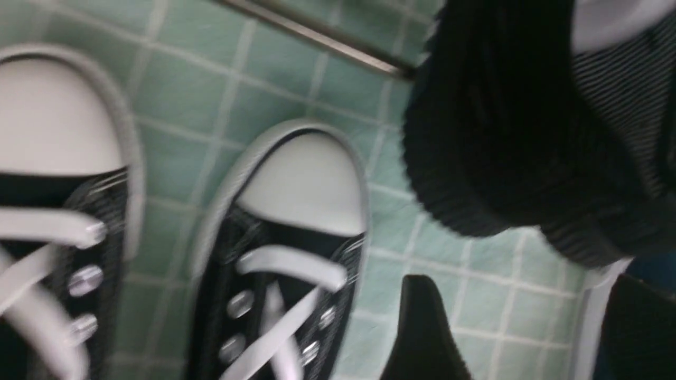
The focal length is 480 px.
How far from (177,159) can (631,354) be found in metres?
0.23

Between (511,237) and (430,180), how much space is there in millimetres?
174

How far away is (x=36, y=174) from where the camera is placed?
0.613ft

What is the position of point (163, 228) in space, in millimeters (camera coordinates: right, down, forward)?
(-97, 18, 262)

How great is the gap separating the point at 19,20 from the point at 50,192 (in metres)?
0.11

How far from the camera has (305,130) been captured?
249 millimetres

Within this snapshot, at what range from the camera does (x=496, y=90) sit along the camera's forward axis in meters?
0.19

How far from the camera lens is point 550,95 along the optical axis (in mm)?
180

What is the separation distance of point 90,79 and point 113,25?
67mm

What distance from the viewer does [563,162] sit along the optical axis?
0.18 metres

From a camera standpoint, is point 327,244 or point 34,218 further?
point 327,244

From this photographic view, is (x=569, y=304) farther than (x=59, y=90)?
Yes

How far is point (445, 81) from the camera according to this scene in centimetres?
20.3

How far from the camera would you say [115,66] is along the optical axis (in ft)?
0.84

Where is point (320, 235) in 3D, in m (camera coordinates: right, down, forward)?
(-0.010, 0.020, 0.237)

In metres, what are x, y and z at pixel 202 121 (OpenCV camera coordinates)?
(-0.080, -0.043, 0.274)

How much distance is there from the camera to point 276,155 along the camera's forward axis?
9.38 inches

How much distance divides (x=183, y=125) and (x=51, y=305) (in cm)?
12.0

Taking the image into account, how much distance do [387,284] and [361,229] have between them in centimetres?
8.0

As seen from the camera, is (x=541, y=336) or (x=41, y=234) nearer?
(x=41, y=234)

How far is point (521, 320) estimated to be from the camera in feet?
1.20

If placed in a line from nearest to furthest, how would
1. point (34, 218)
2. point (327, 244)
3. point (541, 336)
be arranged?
point (34, 218) → point (327, 244) → point (541, 336)

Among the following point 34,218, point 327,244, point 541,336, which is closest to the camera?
point 34,218
